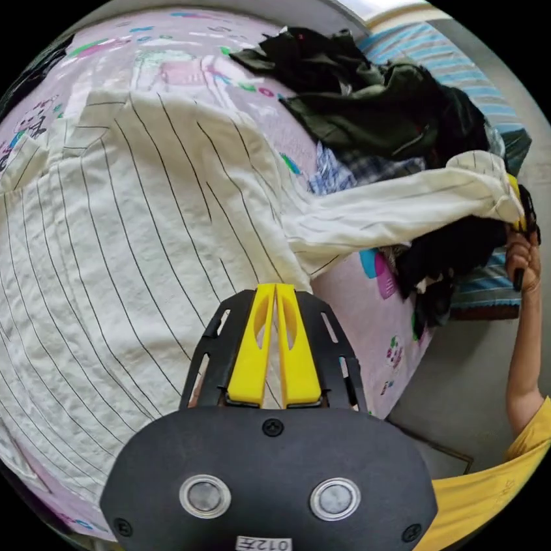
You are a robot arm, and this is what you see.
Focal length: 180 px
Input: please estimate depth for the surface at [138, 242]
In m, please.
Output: 0.134 metres
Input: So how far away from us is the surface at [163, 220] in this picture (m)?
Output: 0.145 metres
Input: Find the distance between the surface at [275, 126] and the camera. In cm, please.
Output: 26.0 centimetres
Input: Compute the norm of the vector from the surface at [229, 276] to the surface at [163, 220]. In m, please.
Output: 0.084 metres
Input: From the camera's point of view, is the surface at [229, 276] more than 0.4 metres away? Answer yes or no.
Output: no
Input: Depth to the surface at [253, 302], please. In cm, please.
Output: 10.3 centimetres
